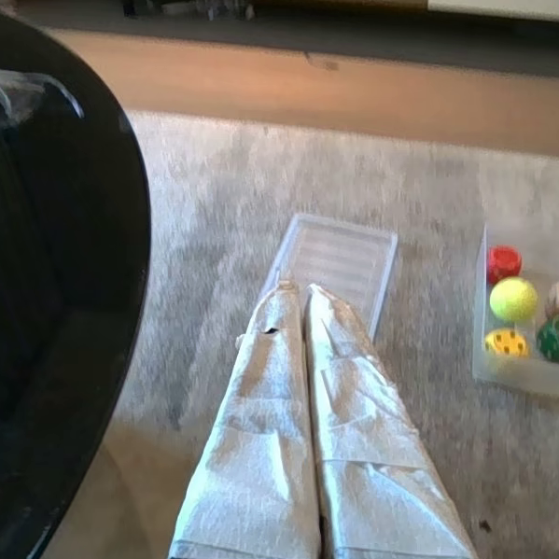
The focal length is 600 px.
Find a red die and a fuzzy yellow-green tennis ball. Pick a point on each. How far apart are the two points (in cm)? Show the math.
Red die: pixel (501, 255), depth ≈ 95.5 cm
Fuzzy yellow-green tennis ball: pixel (514, 295), depth ≈ 89.7 cm
Gap across the image ≈ 6.8 cm
Depth gap = 95.5 - 89.7 = 5.8 cm
Total distance = √(gap across the image² + depth gap²) = √(6.8² + 5.8²) = 8.9 cm
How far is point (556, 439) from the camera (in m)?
0.816
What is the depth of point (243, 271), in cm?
100.4
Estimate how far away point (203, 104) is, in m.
1.319
